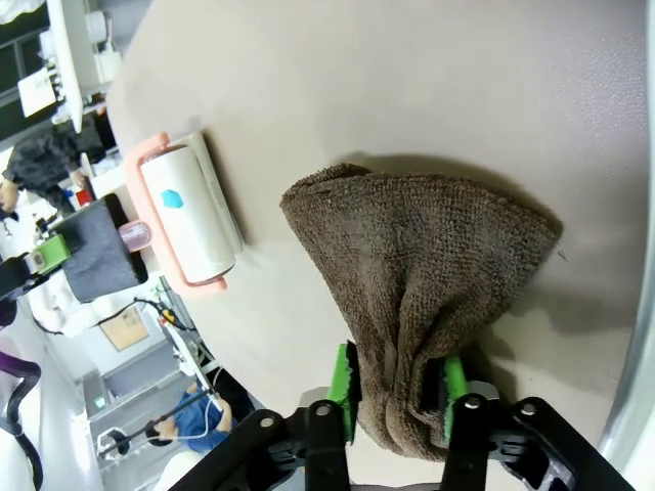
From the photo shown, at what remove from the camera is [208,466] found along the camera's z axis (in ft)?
0.251

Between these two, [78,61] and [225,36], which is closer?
[225,36]

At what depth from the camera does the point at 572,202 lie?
0.308 feet

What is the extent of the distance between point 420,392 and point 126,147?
600 millimetres

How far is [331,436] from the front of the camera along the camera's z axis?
3.40 inches

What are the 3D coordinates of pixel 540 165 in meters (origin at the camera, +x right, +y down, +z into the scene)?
(0.066, -0.028, 0.098)

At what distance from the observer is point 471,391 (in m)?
0.110

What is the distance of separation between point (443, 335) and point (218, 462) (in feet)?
0.264

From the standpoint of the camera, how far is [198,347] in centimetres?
215.4

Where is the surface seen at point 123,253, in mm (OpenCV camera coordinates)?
(-167, -3, 285)

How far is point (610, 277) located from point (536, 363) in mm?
52

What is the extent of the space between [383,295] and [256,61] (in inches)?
5.62

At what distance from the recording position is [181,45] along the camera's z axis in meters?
0.241

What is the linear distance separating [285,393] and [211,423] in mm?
2080

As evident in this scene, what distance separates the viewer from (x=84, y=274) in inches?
11.55

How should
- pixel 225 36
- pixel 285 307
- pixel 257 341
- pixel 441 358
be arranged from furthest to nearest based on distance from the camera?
pixel 257 341 > pixel 285 307 > pixel 225 36 > pixel 441 358

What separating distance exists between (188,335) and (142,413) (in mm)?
2939

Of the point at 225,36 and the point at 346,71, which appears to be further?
the point at 225,36

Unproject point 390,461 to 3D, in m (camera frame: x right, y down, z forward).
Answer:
(0.059, 0.178, 0.287)

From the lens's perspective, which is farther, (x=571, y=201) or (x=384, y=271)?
(x=384, y=271)

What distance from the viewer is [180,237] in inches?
10.68

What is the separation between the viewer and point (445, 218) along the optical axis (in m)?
0.108

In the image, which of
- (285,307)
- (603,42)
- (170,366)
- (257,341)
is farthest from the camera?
(170,366)
